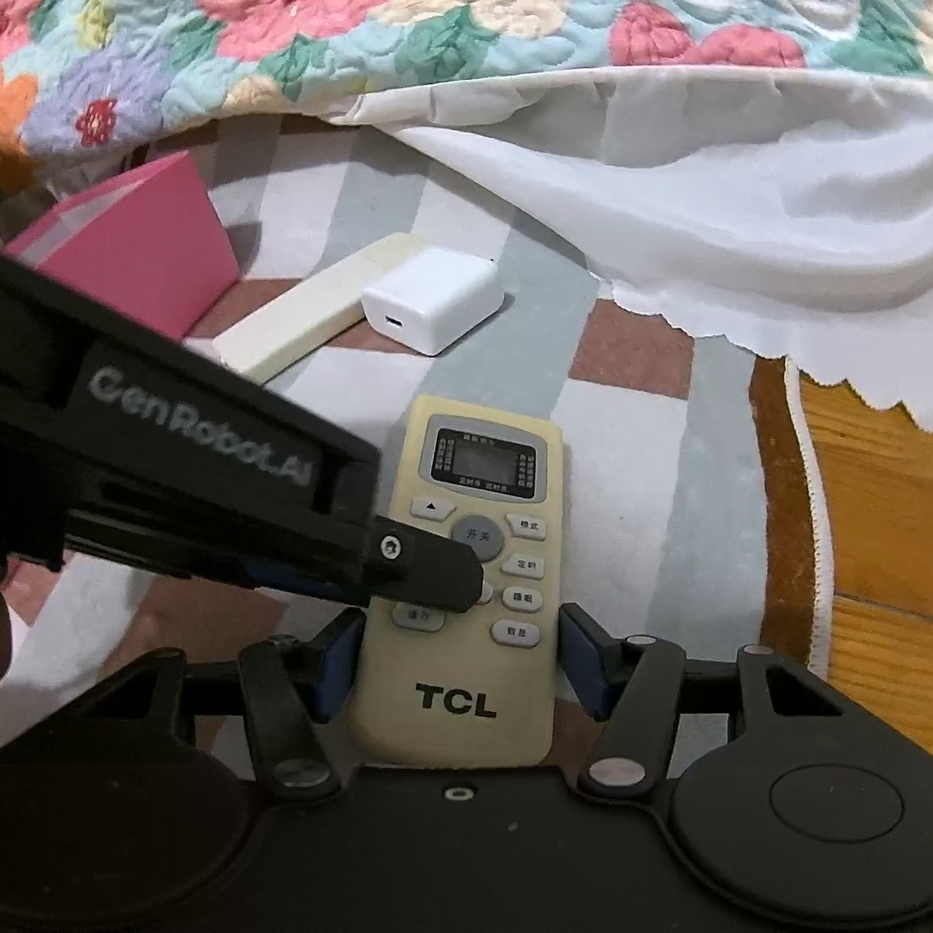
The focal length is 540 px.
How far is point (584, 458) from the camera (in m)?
0.203
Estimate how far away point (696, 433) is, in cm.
20.2
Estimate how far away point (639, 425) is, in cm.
20.9
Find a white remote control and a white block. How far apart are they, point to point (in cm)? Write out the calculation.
White remote control: pixel (448, 691), depth ~ 12.1 cm
White block: pixel (441, 293), depth ~ 23.9 cm
Offset in the image plane ~ 14.1 cm
Depth offset = 23.9 - 12.1 = 11.8 cm
Total distance = sqrt(offset in the image plane**2 + depth offset**2) = sqrt(14.1**2 + 11.8**2) = 18.4 cm
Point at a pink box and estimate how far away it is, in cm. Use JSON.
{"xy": [141, 241], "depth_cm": 25.9}
